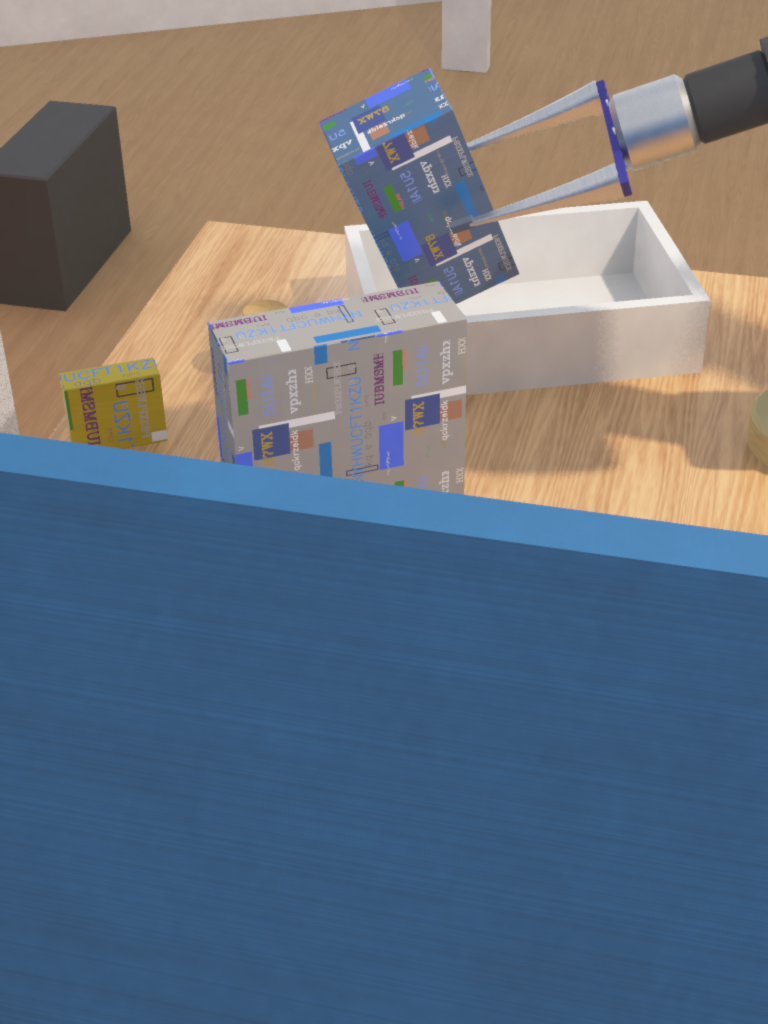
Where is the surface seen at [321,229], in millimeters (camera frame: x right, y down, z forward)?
(-135, -612, 3448)

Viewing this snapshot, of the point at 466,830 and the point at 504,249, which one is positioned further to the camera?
the point at 504,249

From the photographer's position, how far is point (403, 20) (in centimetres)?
445.2

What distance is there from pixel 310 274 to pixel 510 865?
1.122 m

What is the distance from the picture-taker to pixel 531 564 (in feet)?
1.559

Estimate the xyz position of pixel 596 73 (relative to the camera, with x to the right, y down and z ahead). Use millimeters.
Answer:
(550, -1135, 4123)

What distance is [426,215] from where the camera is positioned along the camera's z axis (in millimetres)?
1158

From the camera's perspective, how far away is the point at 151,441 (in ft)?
4.506

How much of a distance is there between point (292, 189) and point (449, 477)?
2.531 m

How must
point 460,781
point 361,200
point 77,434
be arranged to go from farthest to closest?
point 77,434
point 361,200
point 460,781

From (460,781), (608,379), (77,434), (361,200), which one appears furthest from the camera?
(608,379)

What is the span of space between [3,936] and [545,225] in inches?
41.30

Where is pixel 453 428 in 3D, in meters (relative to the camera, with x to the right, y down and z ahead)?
(0.051, -0.061, 1.165)

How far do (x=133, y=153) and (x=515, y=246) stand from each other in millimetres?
2403

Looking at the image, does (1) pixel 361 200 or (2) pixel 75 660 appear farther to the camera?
(1) pixel 361 200

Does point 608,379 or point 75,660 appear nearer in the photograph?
point 75,660

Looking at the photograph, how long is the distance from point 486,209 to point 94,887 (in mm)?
683

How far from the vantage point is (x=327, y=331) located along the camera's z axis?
1.101 meters

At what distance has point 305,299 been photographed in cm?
157.2

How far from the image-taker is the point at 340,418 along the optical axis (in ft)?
3.697

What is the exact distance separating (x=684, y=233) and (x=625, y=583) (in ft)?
10.018

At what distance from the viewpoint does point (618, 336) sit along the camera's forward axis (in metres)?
1.416

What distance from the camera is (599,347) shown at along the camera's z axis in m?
1.420
